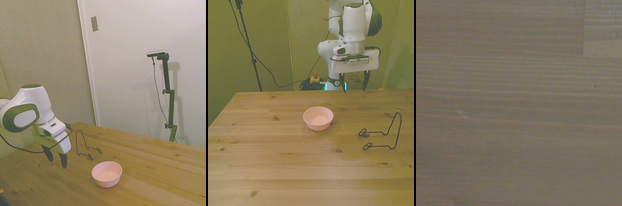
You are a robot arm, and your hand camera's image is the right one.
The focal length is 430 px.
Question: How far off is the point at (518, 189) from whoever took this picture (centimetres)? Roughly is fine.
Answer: 24

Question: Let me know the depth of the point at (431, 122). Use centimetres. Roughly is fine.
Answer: 26

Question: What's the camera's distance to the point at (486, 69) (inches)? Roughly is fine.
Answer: 10

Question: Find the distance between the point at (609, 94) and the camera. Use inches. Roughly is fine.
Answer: 10

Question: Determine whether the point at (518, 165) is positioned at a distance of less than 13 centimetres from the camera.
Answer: No

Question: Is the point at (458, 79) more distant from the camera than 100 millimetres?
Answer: Yes

